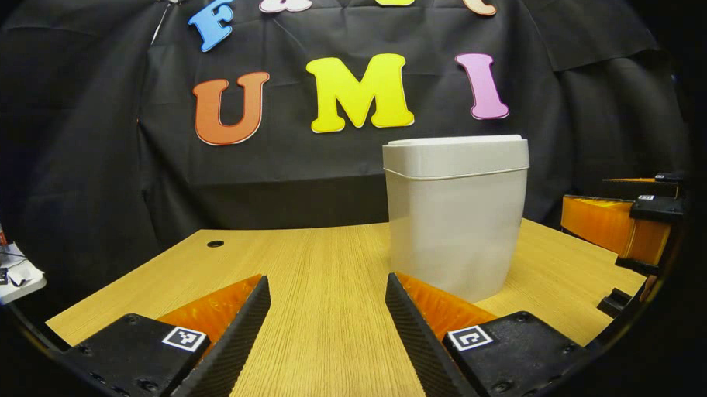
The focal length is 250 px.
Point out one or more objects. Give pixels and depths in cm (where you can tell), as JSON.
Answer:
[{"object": "wooden desk", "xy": [305, 279], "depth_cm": 44.6}, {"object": "white desktop garbage bin", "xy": [455, 217], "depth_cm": 27.7}, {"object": "cluttered side table", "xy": [7, 275]}]

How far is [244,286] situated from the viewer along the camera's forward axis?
126 mm

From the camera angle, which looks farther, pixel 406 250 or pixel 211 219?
pixel 211 219

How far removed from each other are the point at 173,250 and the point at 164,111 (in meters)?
0.542

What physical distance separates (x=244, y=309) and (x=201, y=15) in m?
1.139

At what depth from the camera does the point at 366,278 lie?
0.444 meters

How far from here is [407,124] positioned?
2.421ft

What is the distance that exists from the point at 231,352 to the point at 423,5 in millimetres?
1156

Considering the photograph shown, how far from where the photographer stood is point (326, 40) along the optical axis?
67.8 cm

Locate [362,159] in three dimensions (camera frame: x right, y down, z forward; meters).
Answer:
(0.028, -0.136, 0.744)

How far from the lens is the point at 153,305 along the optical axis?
0.952ft

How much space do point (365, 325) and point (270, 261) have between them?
0.299 metres

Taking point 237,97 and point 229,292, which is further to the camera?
point 237,97

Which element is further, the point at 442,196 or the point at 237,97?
the point at 237,97

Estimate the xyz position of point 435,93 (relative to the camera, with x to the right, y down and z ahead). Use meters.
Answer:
(0.278, -0.386, 0.718)

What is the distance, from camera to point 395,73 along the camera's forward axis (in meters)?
0.712

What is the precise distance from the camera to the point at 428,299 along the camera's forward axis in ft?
0.382

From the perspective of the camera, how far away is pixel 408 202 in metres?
0.298
